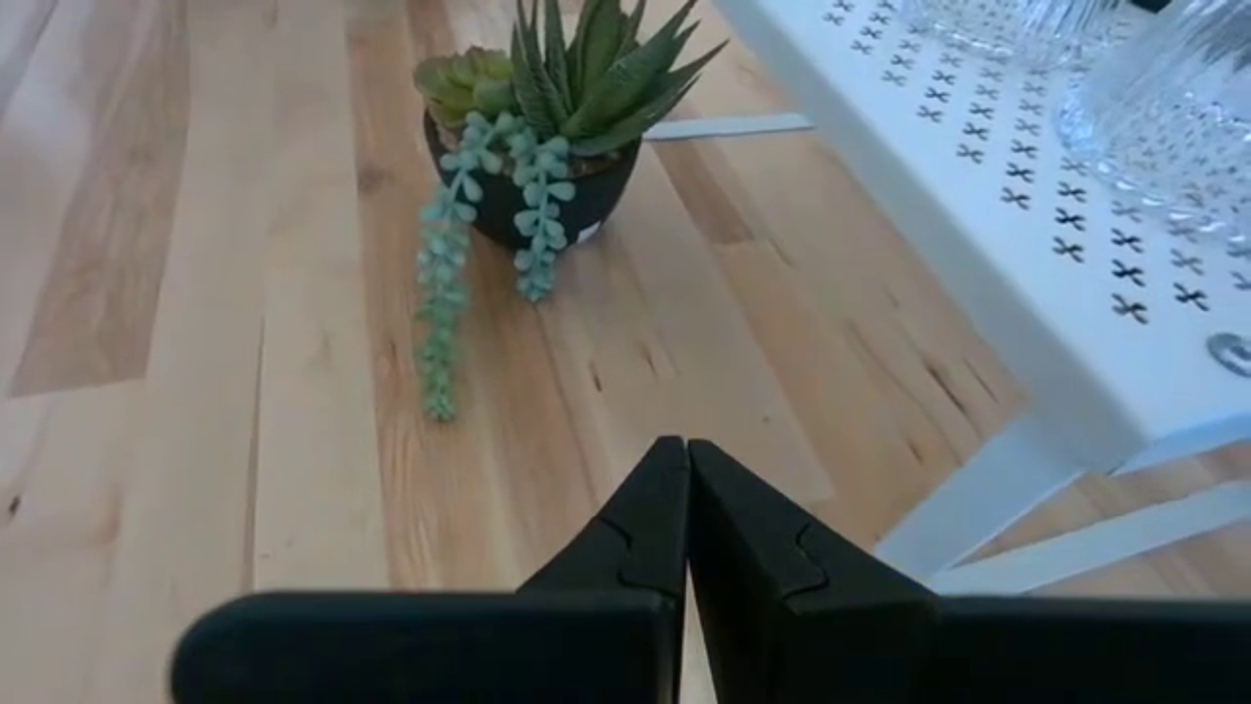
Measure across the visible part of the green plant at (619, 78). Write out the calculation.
Physical size ≈ 7.5 cm
Edge pixels: (513, 78), (696, 78)
Size in the image = 696 − 513 = 183 px
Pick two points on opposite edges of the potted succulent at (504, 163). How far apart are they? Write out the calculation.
Physical size ≈ 9.2 cm
Edge pixels: (426, 103), (592, 230)
Size in the image = √((592 − 426)² + (230 − 103)²) = 209 px
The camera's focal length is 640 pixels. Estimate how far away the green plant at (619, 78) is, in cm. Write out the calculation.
Distance from the camera = focal length × physical size ÷ size in the image = 640 × 7.5 ÷ 183 = 26.2 cm
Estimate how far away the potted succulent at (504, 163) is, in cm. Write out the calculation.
Distance from the camera = focal length × physical size ÷ size in the image = 640 × 9.2 ÷ 209 = 28.2 cm
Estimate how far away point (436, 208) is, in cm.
27.0
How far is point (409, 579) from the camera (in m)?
0.221
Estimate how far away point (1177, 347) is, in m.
0.111
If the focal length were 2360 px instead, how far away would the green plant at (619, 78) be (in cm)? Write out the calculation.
Distance from the camera = focal length × physical size ÷ size in the image = 2360 × 7.5 ÷ 183 = 96.7 cm
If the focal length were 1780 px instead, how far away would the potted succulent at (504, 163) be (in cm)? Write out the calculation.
Distance from the camera = focal length × physical size ÷ size in the image = 1780 × 9.2 ÷ 209 = 78.4 cm
